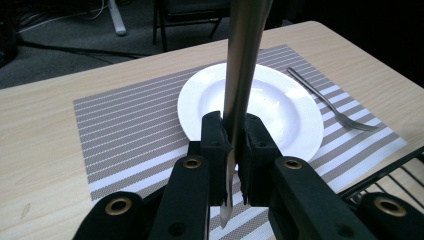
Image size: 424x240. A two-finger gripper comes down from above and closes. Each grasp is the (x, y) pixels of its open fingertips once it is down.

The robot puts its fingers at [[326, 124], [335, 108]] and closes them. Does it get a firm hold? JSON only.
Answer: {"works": false, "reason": "misses"}

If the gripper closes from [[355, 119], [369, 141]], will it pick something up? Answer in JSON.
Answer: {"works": false, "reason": "slips"}

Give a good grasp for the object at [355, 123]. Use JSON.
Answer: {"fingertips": [[356, 137], [366, 123]]}

